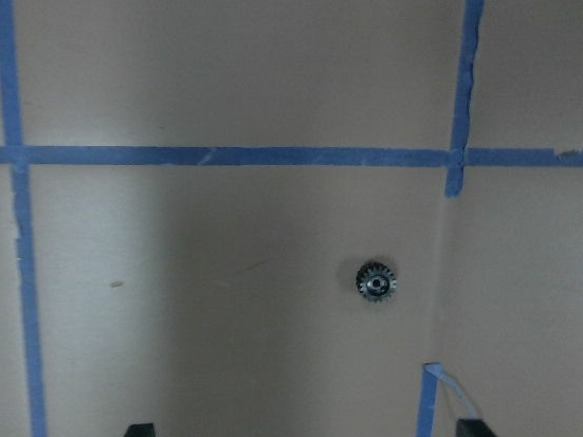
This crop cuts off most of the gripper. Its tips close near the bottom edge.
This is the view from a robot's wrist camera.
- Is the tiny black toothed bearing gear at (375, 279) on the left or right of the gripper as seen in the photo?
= right
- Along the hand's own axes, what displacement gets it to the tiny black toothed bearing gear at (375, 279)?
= 5.1 cm to the right, then 2.9 cm up, then 13.0 cm forward
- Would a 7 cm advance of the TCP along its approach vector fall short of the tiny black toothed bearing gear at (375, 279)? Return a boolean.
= true
